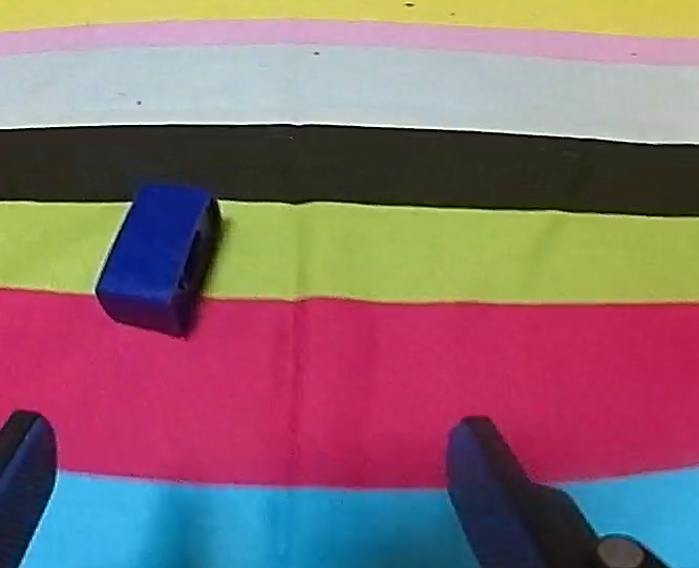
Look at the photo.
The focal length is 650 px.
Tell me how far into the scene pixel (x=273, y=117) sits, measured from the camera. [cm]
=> 27.2 cm.
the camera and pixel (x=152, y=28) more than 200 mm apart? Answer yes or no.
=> Yes.
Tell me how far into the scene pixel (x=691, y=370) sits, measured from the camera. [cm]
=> 21.8 cm.
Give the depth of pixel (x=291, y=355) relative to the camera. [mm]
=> 213 mm.
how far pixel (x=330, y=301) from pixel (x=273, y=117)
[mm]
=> 95 mm.
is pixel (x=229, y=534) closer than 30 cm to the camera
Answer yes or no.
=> Yes.
